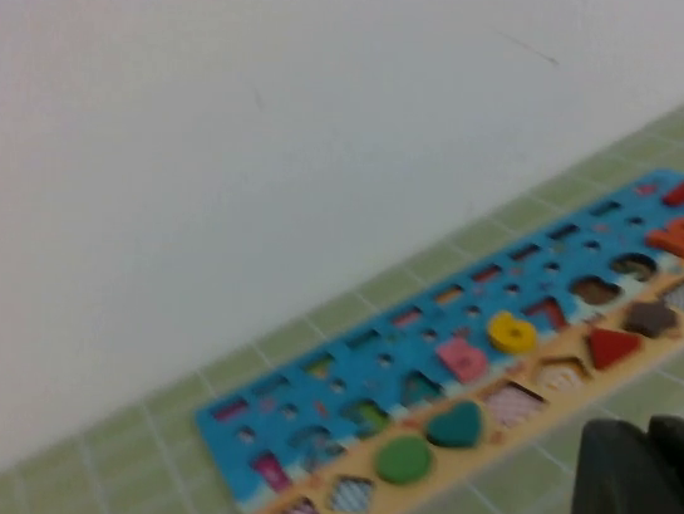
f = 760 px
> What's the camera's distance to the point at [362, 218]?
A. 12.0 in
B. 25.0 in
B
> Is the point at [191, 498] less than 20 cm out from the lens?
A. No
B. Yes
A
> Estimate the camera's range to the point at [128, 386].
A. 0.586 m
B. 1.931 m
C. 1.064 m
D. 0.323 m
A
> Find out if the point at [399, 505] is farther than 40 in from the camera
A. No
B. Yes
A
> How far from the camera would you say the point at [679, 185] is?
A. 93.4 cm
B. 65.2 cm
B
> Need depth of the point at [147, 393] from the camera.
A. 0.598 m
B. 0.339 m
A
